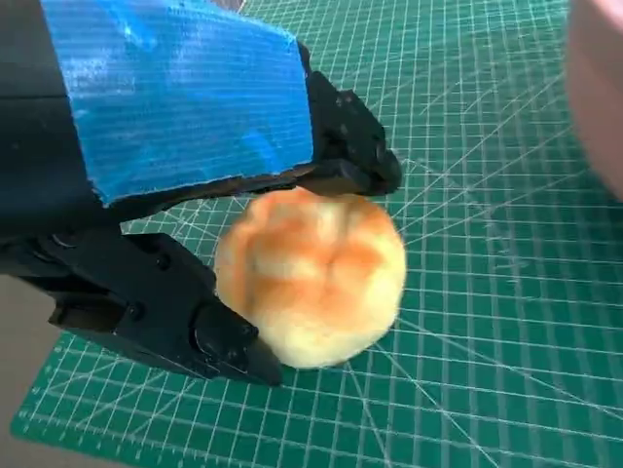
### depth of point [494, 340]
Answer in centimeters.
14.7

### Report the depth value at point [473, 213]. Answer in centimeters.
18.1

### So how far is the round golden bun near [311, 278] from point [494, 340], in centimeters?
7.7

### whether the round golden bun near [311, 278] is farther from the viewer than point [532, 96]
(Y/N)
N

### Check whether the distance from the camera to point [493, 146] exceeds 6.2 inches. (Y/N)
Y

